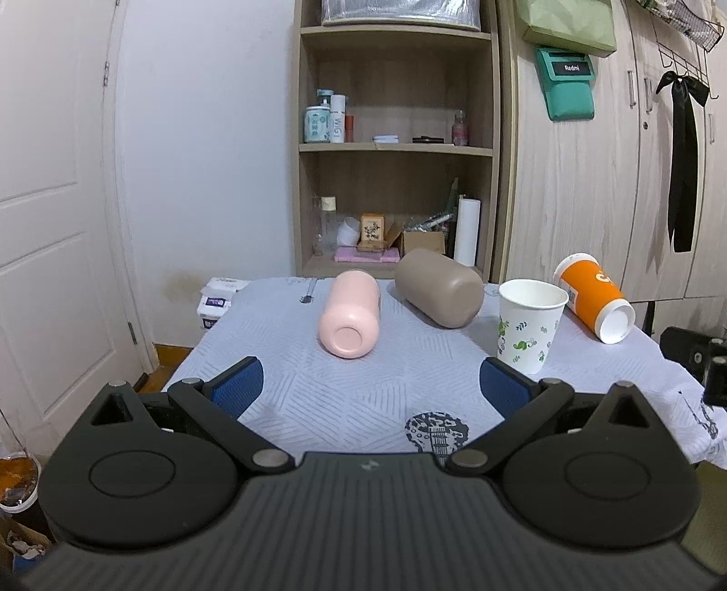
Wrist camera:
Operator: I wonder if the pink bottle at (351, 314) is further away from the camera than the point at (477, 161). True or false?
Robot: false
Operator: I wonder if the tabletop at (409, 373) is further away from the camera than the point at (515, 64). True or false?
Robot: false
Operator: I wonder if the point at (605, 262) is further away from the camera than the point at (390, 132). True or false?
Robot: false
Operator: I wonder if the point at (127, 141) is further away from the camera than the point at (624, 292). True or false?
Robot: true
